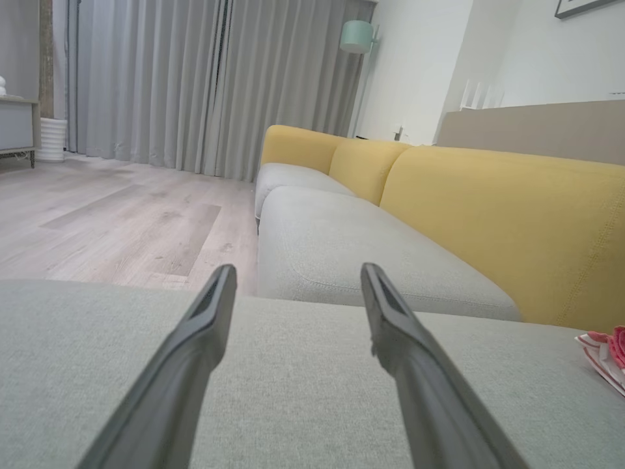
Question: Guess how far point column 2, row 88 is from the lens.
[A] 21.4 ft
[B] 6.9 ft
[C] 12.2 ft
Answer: B

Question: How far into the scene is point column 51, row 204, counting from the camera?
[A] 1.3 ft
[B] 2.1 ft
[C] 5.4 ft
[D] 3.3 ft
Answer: C

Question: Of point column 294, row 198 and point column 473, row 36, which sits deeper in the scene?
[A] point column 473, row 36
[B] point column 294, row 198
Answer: A

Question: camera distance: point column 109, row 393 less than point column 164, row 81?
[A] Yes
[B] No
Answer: A

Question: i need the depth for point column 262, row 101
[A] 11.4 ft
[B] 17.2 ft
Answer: A

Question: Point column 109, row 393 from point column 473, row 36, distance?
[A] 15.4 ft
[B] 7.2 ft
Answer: B

